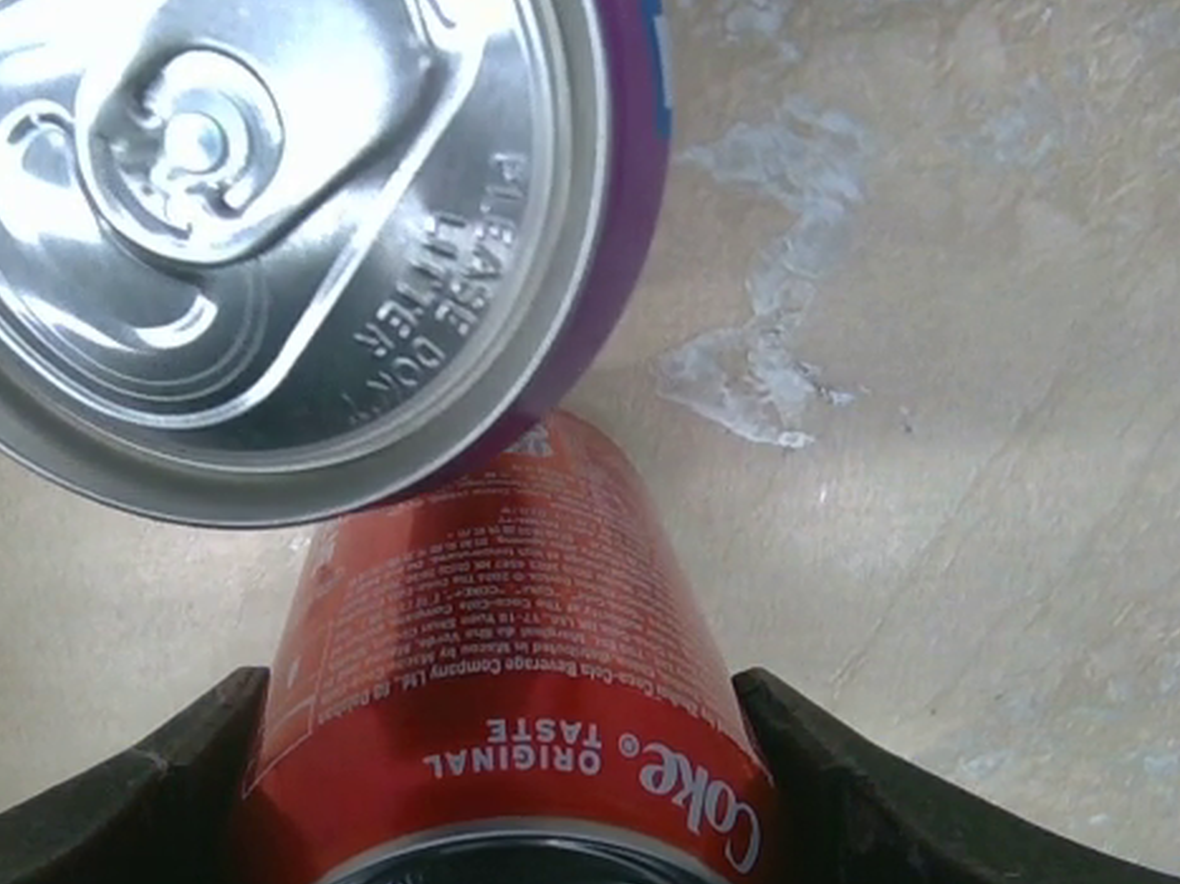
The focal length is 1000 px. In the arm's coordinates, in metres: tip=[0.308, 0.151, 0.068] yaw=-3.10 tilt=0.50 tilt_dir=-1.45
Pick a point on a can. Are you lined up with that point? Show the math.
Can: at (509, 852)
Spot straight below the gripper: (509, 691)
Offset right in the image ≈ 0.004 m
Offset up in the image ≈ 0.019 m (measured parallel to the ground, though from here the point appears below the landing spot)
Image right, in the arm's axes = (cos(yaw), sin(yaw)) = (cos(-3.10), sin(-3.10)) = (-0.999, -0.042)
Image up, in the arm's axes = (-sin(yaw), cos(yaw)) = (0.042, -0.999)
Move = offset right · image right + offset up · image up = 0.004 · (-0.999, -0.042) + 0.019 · (0.042, -0.999) = (-0.003, -0.019) m
New position = tip + move = (0.308, 0.151) + (-0.003, -0.019) = (0.305, 0.132) m
Distance to move = √((-0.003)² + (-0.019)²) = 0.019 m
Lined up (within 0.02 m)? 0.019 < 0.02, so yes
